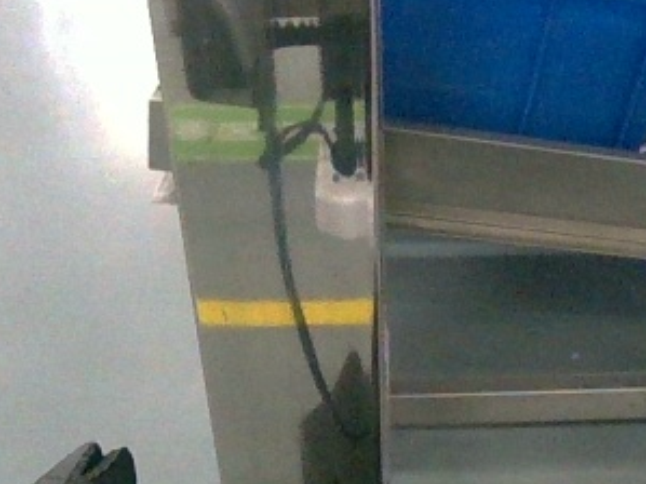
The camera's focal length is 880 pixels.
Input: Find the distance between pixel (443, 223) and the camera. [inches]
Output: 33.5 in from the camera.
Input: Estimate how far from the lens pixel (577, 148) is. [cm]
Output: The depth is 81.5 cm.
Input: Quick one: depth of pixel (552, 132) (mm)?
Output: Roughly 854 mm.
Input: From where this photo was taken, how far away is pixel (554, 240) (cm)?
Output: I'd estimate 85.5 cm.
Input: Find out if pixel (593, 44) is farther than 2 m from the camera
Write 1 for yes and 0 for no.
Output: 0
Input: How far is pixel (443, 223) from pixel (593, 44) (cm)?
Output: Looks like 22.1 cm.
